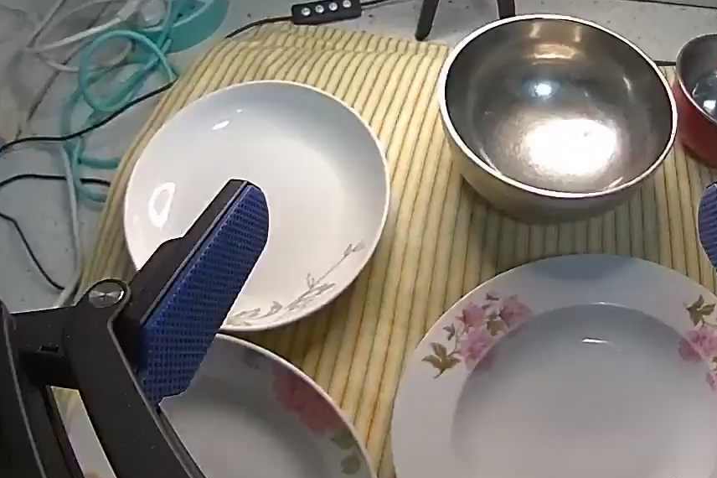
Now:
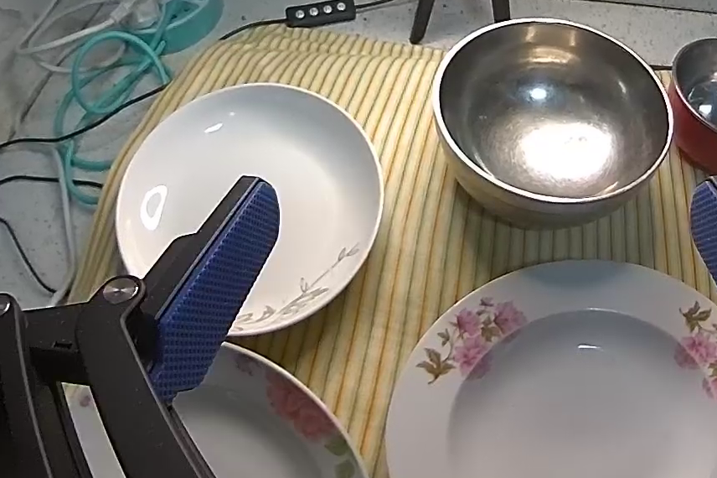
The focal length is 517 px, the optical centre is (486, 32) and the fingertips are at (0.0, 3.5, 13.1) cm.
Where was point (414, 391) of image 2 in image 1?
[419, 385]
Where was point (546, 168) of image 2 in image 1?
[551, 164]
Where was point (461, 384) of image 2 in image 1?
[466, 378]
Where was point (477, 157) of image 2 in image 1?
[482, 152]
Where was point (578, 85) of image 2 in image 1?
[583, 80]
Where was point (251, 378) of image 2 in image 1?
[258, 372]
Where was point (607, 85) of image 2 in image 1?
[612, 81]
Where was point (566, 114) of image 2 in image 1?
[571, 109]
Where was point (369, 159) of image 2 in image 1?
[375, 155]
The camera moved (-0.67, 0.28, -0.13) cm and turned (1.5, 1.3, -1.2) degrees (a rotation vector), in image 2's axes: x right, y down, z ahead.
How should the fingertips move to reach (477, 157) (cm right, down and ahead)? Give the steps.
Match in image 1: (482, 152)
Lens distortion: small
Corrected for the turn = (482, 152) rotated by (-1.5, -1.3, 1.2) degrees = (468, 166)
Shift in x = 468 - 477 = -9 px, too small to triangulate
Depth ≈ 30.7 cm
Right of the camera = (x - centre x) × depth / focal length = (477 - 486) × 30.7 / 517 = -0.5 cm
Down from the camera = (y - centre y) × depth / focal length = (157 - 32) × 30.7 / 517 = 7.4 cm
Offset = (right, down, depth) - fingertips = (-0.5, 7.4, 30.7) - (0.0, 3.5, 13.1) = (-0.5, 3.9, 17.6) cm
Is that point where the fingertips would close? no
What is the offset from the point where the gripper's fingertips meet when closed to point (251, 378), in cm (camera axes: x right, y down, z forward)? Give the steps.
Match in image 1: (258, 372)
Lens distortion: noticeable, but triangulation still works here
Corrected for the turn = (258, 372) rotated by (-1.5, -1.3, 1.2) degrees = (232, 390)
Shift in x = 232 - 251 = -19 px
Pixels from centre = 232 - 486 = -254 px
Depth = (focal length × move right - pixels from centre × move ahead) / shift = (517 × (-0.67) - (-254) × (-0.13)) / (-19) = (-346.39 - 33.02) / (-19) = -379.41 / (-19) = 20.0 cm
Right of the camera ≈ -12.0 cm
Down from the camera ≈ 17.7 cm
Offset = (right, down, depth) - fingertips = (-12.0, 17.7, 20.0) - (0.0, 3.5, 13.1) = (-12.0, 14.2, 6.9) cm
Is that point where the fingertips would close? no
